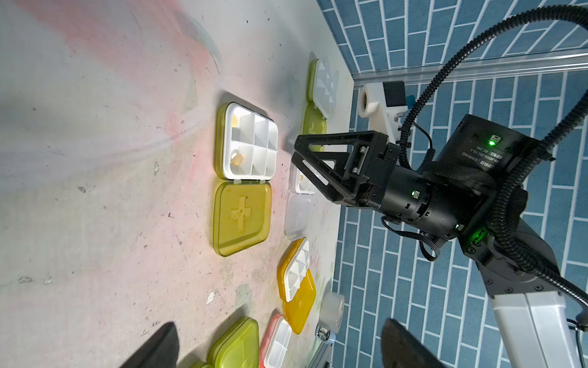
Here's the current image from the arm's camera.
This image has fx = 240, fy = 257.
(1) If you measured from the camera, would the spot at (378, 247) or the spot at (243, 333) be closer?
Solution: The spot at (243, 333).
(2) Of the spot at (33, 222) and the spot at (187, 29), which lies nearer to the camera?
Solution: The spot at (33, 222).
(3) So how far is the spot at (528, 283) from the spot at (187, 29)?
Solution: 14.2 in.
